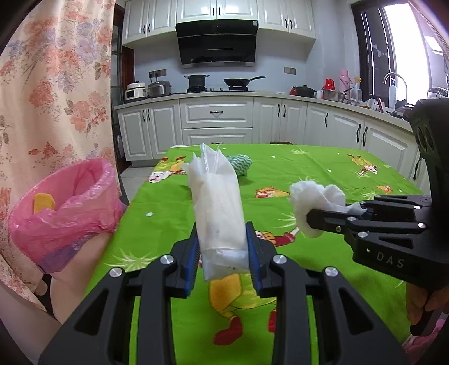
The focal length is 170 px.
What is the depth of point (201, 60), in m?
1.699
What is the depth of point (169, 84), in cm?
179.7
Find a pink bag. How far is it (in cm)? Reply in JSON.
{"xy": [89, 207], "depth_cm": 16.2}
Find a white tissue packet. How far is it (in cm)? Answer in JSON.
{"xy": [228, 246], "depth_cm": 9.8}
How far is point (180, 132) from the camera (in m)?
1.714
